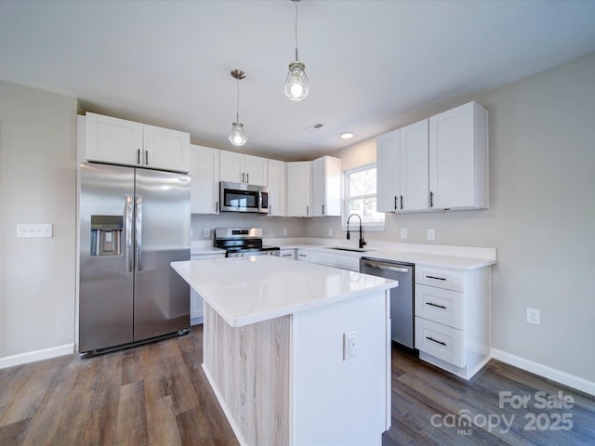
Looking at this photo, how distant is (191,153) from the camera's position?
10.5 ft

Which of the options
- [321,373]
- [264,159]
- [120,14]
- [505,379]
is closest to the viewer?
[321,373]

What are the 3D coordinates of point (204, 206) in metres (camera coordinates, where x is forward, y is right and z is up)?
(3.29, -1.27, 0.22)

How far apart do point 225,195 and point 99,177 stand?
4.58 ft

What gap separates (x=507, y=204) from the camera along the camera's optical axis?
2.15 metres

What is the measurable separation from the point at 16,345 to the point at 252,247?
2409 millimetres

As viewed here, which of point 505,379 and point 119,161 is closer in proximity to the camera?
point 505,379

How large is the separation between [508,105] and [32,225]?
14.7 ft

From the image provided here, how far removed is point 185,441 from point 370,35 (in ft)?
9.02

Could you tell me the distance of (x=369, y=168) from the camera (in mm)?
3469

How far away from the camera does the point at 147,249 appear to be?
2529mm

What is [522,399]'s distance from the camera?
1.70m

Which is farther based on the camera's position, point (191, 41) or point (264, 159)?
point (264, 159)

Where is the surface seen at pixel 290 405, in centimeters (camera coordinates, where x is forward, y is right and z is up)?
(97, -3, -74)

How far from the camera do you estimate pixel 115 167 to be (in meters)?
2.39

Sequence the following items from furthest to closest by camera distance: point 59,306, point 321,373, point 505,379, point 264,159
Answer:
1. point 264,159
2. point 59,306
3. point 505,379
4. point 321,373

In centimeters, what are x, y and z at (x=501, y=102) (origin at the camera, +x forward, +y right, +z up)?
(219, 186, 110)

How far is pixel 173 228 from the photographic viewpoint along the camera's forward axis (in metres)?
2.67

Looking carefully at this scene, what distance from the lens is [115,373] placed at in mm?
2021

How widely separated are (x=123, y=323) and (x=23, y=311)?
81 centimetres

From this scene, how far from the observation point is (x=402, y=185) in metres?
2.65

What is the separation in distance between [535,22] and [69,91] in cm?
372

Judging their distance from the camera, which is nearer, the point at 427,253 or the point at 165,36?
the point at 165,36
